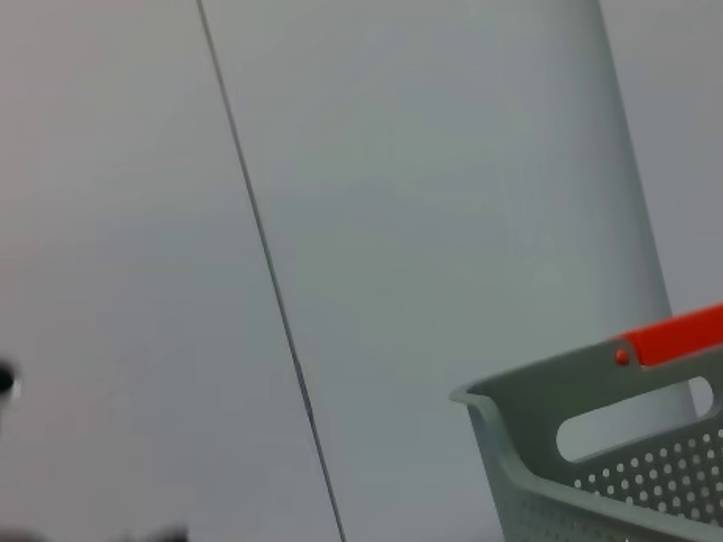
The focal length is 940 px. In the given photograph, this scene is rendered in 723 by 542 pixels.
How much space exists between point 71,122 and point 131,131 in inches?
1.82

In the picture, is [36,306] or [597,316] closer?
[36,306]

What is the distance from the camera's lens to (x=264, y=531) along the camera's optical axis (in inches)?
31.63

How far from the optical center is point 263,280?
2.668ft

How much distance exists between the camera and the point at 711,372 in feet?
1.89

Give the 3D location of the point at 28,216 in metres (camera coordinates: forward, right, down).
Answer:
(0.765, -0.261, -0.042)

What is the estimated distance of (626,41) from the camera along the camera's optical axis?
841 mm

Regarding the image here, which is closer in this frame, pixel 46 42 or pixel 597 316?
pixel 46 42

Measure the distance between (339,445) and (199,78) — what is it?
0.33 meters

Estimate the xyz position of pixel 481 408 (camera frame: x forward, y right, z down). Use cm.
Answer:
(45.6, 5.9, 6.7)

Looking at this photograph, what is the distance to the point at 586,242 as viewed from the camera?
0.89 metres

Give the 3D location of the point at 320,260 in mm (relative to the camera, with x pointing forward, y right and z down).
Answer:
(828, -35, -10)

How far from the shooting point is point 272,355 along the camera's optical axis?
813mm

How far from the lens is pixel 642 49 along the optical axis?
82.4 centimetres

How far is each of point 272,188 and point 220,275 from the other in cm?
8.7

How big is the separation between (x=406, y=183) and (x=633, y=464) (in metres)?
0.37

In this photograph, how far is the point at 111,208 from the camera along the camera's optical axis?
30.79 inches

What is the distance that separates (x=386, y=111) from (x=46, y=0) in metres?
0.29

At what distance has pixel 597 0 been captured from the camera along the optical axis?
89.1cm

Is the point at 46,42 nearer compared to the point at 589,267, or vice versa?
the point at 46,42

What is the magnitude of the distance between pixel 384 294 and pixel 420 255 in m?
0.05
